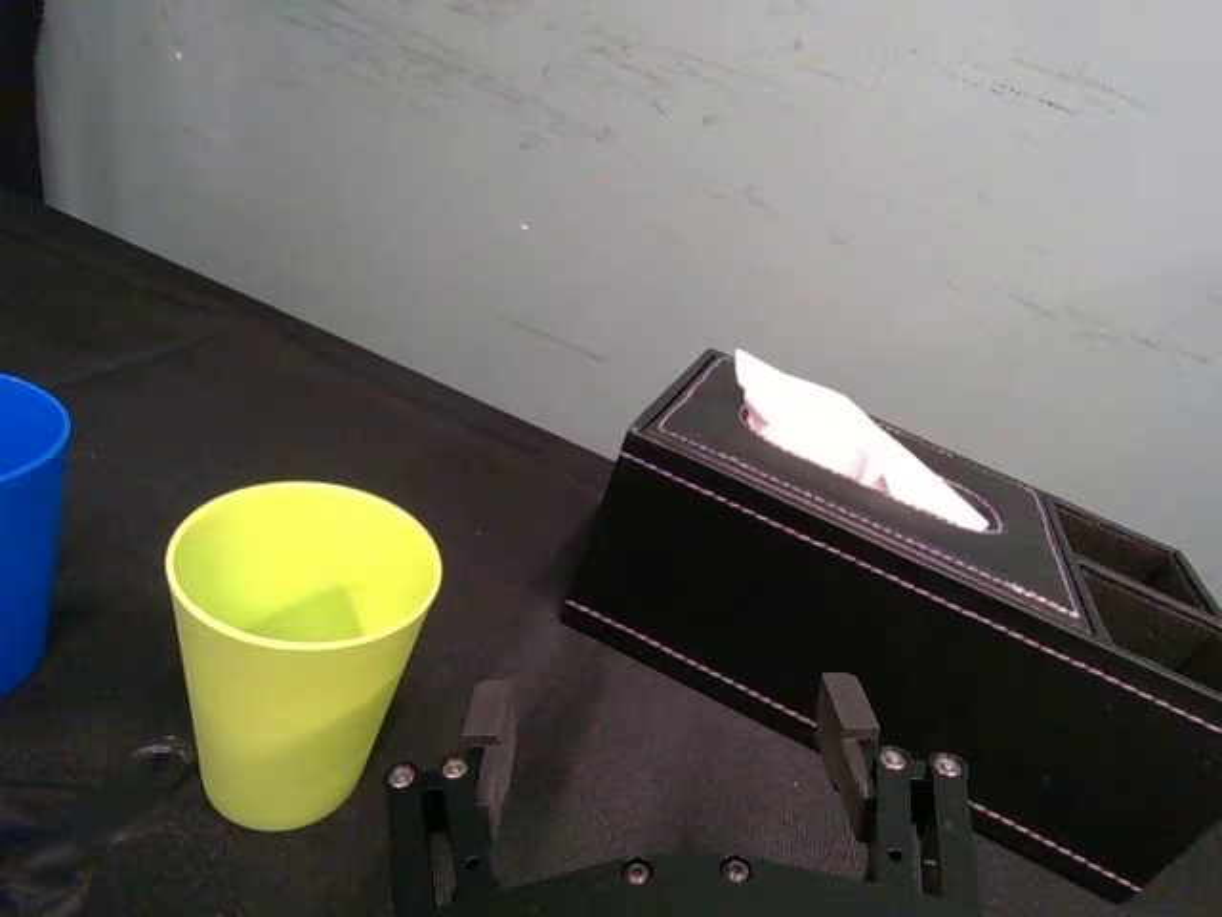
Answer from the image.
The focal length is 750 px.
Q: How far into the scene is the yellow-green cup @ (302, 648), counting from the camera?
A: In this image, the depth of the yellow-green cup @ (302, 648) is roughly 16.1 cm.
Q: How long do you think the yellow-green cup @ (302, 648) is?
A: The actual length of the yellow-green cup @ (302, 648) is close to 9.4 cm.
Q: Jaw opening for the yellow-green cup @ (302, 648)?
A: A grasp on the yellow-green cup @ (302, 648) requires a jaw opening of about 5.6 cm.
